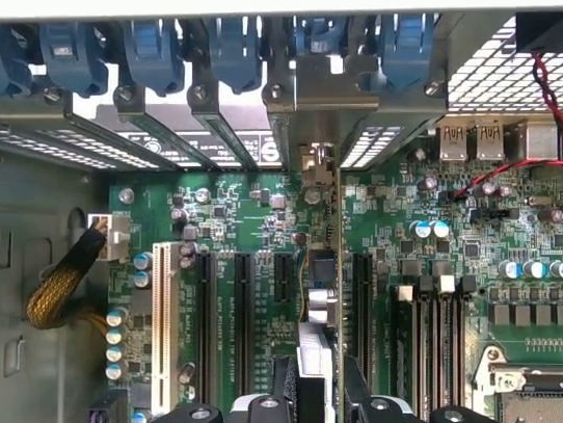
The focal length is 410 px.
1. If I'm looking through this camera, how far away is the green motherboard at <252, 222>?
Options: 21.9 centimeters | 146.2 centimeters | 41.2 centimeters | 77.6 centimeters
21.9 centimeters
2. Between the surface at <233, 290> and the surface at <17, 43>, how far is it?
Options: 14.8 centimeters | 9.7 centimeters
14.8 centimeters
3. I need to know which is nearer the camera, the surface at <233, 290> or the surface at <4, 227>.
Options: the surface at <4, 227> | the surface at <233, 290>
the surface at <4, 227>
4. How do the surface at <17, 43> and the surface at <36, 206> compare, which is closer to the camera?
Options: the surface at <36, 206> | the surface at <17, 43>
the surface at <17, 43>
